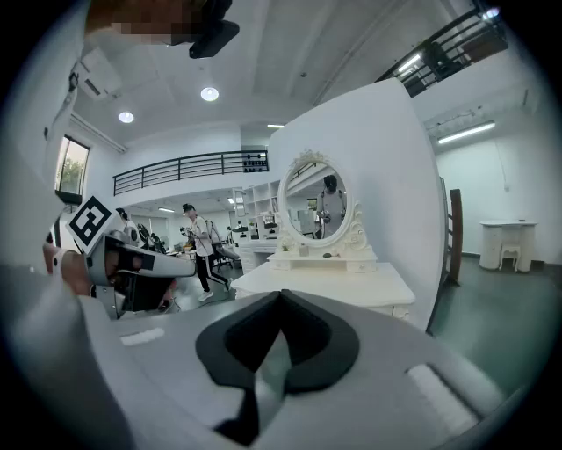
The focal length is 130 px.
- the point at column 234, row 108 depth value: 155.8 inches
- the point at column 299, row 174 depth (from camera): 38.9 inches
- the point at column 198, row 181 z-depth: 163.9 inches
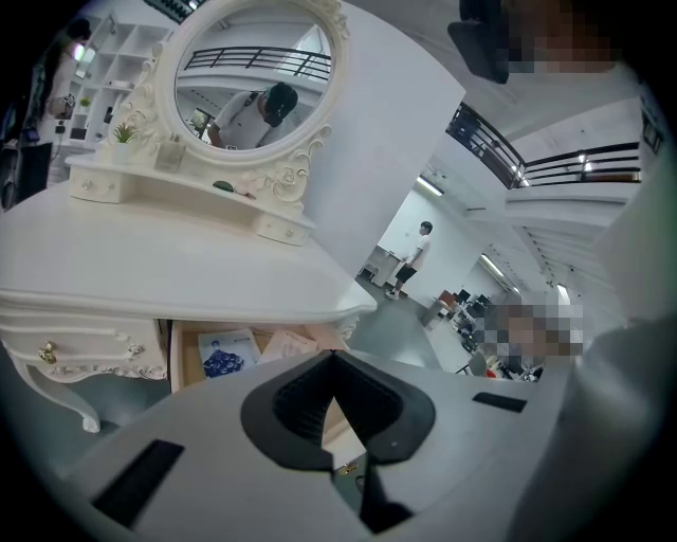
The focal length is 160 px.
- the point at column 370, row 193 depth value: 30.2 inches
- the point at column 378, row 319 depth (from camera): 93.2 inches
- the point at column 435, row 293 z-depth: 143.5 inches
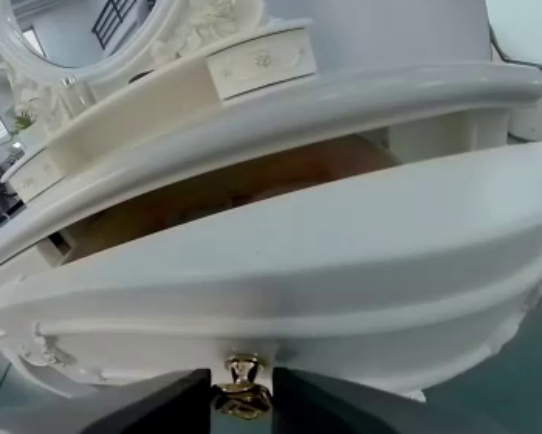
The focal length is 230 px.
- the point at column 242, row 120 depth value: 4.7 inches
- the point at column 281, row 58 depth (from camera): 13.7 inches
- the point at column 68, row 199 z-depth: 5.6 inches
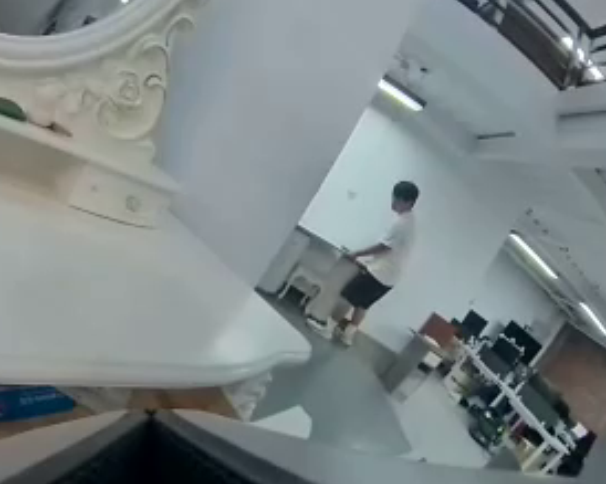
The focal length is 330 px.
- the point at column 160, row 160 depth value: 30.1 inches
- the point at column 354, row 354 depth (from camera): 144.3 inches
- the point at column 113, row 96 z-depth: 17.6 inches
